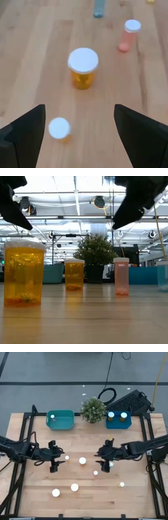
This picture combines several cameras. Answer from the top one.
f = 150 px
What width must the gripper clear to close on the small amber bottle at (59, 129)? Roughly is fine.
approximately 0.03m

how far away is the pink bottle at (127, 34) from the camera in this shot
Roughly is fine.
approximately 0.27m

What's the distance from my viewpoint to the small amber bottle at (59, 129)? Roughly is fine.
approximately 0.18m

